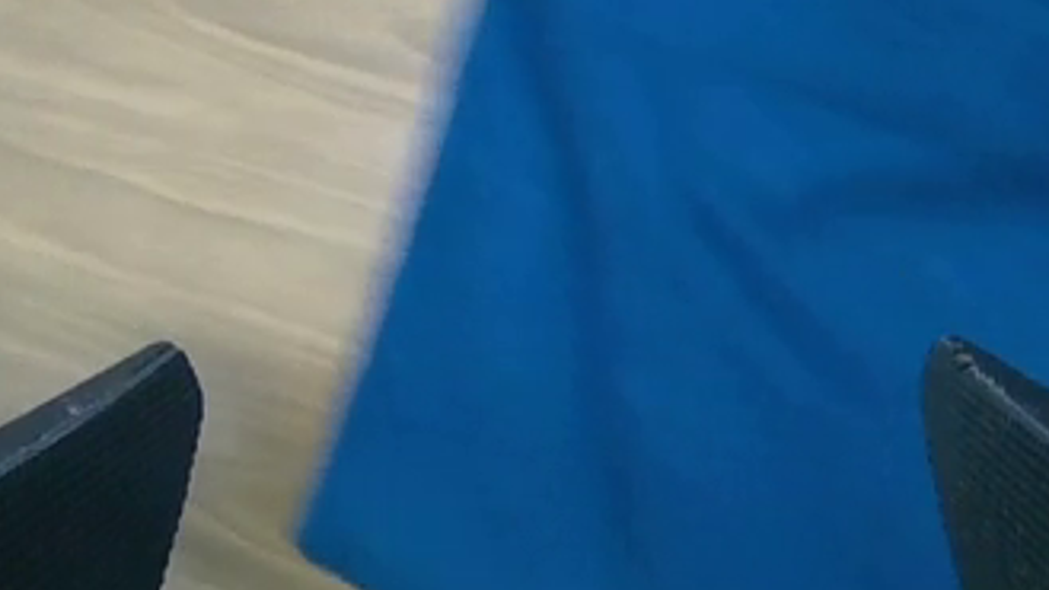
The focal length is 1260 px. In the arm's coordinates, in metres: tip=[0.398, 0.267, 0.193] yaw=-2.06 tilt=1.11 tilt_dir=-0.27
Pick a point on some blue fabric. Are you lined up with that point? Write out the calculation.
Blue fabric: at (923, 1)
Where the gripper would land if lowered straight down: (857, 411)
Offset right in the image ≈ 0.023 m
Offset up in the image ≈ 0.098 m
Image right, in the arm's axes = (cos(yaw), sin(yaw)) = (cos(-2.06), sin(-2.06)) = (-0.470, -0.883)
Image up, in the arm's axes = (-sin(yaw), cos(yaw)) = (0.883, -0.470)
Move = offset right × image right + offset up × image up = 0.023 × (-0.470, -0.883) + 0.098 × (0.883, -0.470) = (0.076, -0.066) m
Target = tip + move = (0.398, 0.267) + (0.076, -0.066) = (0.474, 0.201) m
Distance to move = √(0.076² + (-0.066)²) = 0.101 m
Lined up (within 0.02 m)? 0.101 ≥ 0.02, so no
